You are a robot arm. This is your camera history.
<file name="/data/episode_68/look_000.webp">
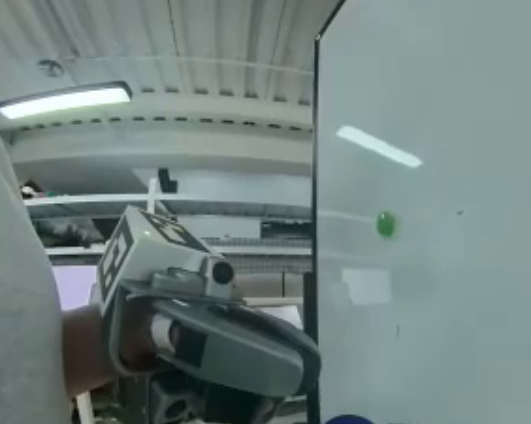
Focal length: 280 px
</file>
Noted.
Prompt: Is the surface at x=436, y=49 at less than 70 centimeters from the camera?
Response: Yes.

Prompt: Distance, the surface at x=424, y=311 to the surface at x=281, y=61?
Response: 246.9 centimeters.

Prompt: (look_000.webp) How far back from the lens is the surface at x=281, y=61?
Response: 233.3 centimeters.

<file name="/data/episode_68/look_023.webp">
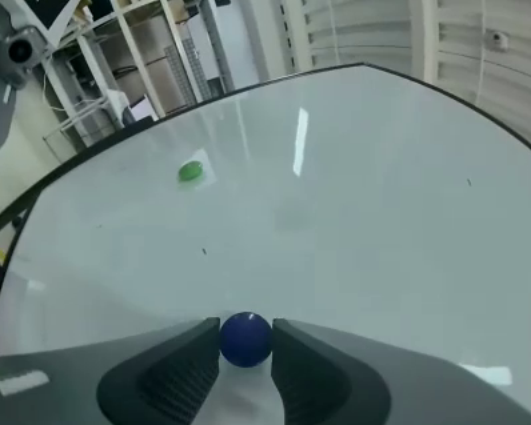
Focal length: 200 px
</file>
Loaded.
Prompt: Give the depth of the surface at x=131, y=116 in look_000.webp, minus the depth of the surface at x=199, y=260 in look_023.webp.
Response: 283.5 centimeters.

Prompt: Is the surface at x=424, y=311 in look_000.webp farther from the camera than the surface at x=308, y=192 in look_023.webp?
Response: Yes.

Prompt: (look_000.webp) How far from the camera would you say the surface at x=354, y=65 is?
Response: 48.5 centimeters.

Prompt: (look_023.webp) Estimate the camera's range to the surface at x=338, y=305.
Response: 11.8 centimeters.

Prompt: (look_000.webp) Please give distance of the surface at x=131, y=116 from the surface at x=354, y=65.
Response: 300.7 centimeters.

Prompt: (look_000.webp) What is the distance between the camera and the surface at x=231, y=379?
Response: 13.4 centimeters.

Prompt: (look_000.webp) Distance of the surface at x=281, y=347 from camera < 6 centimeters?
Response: No.

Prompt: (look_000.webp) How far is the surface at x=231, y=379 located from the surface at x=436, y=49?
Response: 38.3 centimeters.

